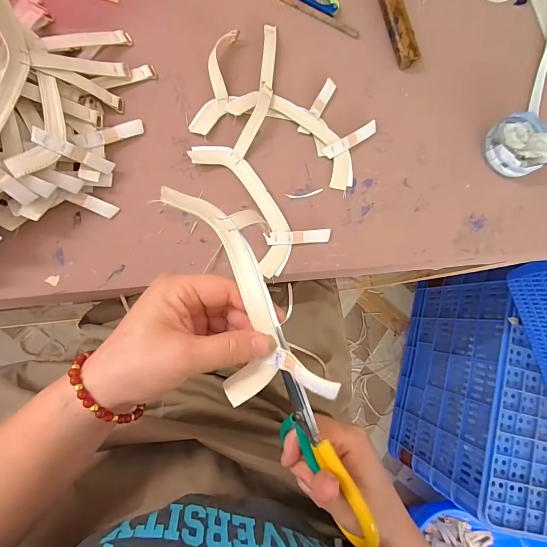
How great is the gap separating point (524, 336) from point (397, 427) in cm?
47.7

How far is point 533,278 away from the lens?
0.709 m

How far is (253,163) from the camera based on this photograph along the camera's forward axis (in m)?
0.372

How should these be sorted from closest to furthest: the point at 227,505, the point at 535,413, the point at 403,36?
1. the point at 227,505
2. the point at 403,36
3. the point at 535,413

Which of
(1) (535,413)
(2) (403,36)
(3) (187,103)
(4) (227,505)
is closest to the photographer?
(4) (227,505)

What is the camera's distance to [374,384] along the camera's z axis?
1107mm

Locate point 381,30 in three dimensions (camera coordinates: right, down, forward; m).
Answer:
(0.128, -0.291, 0.416)

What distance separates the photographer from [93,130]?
1.088 feet

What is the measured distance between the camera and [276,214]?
370 millimetres

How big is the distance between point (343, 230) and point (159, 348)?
0.254 meters

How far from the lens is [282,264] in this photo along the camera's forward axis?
1.210 feet

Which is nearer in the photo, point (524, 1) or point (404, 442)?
point (524, 1)

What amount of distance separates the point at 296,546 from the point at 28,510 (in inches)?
7.44

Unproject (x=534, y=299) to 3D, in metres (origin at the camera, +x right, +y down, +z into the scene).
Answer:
(0.528, 0.053, 0.722)

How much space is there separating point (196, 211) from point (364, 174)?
23.8 centimetres

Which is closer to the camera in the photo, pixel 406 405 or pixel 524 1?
pixel 524 1

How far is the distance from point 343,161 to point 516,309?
0.632 m

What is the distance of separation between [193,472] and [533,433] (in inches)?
31.98

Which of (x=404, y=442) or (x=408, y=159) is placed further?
(x=404, y=442)

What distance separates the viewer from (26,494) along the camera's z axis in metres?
0.218

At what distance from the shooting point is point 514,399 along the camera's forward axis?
776 millimetres

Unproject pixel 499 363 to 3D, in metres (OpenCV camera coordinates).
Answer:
(0.501, 0.201, 0.792)

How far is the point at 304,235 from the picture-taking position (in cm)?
37.3
